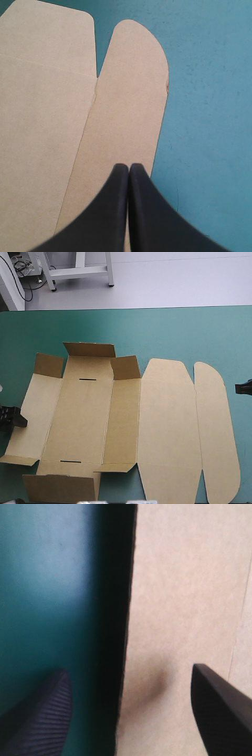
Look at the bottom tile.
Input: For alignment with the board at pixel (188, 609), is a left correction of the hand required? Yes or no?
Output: No
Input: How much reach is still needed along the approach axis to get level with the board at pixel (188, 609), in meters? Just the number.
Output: 0.028
